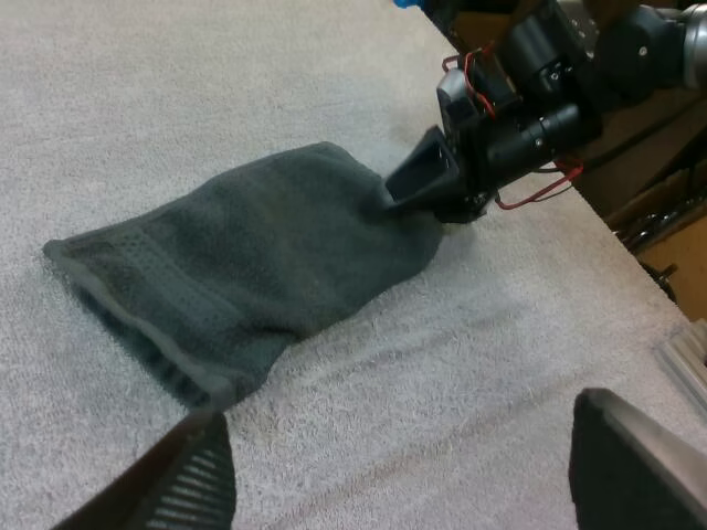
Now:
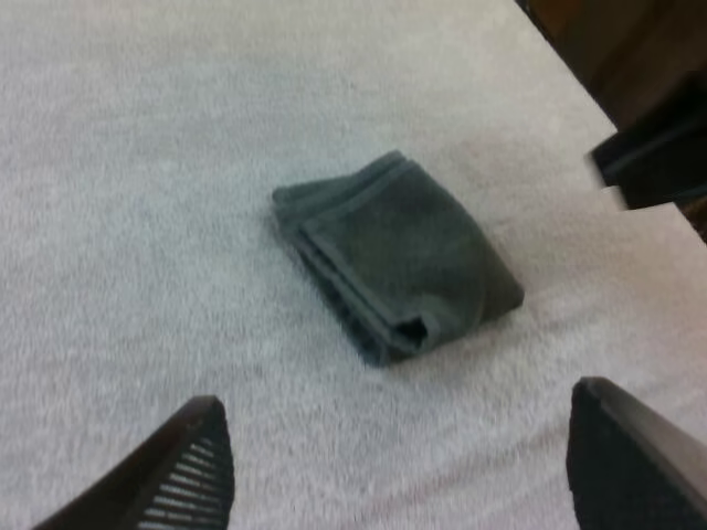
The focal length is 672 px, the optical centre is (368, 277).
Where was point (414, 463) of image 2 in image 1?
[350, 458]
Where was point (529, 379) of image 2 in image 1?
[459, 373]
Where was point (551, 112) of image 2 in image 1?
hidden
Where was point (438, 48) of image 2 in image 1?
[360, 69]
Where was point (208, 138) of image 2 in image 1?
[135, 158]
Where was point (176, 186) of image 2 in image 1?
[103, 204]
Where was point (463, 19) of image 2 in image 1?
[384, 42]
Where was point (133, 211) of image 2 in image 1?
[59, 229]
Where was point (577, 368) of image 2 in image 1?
[505, 361]
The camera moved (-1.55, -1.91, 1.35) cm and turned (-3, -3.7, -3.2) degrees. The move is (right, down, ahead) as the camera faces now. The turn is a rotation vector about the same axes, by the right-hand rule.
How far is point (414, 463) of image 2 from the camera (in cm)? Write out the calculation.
Match in image 1: (350, 458)
Lens distortion: small
Without the rotation = (350, 458) rotated by (3, 3.7, 3.2) degrees = (384, 421)
Shift in y = 421 − 463 = -42 px
Pixels from centre = 421 − 277 = 144 px
Depth = (focal length × move down − pixels from centre × move ahead) / shift = (672 × (-1.91) − 144 × 1.35) / (-42) = (-1283.52 − 194.4) / (-42) = -1477.92 / (-42) = 35.2 cm
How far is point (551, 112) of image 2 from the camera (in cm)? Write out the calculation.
Match in image 1: hidden, so can't triangulate
Depth by eye ≈ 56.1 cm
